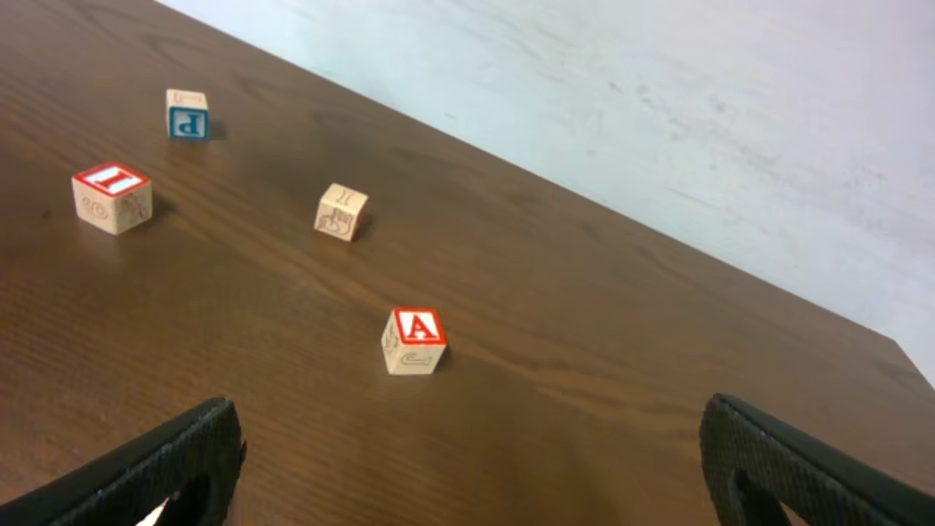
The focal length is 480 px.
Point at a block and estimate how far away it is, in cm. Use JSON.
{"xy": [111, 189], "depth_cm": 28.7}
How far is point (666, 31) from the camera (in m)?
0.521
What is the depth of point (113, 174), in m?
0.297
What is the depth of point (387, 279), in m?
0.361
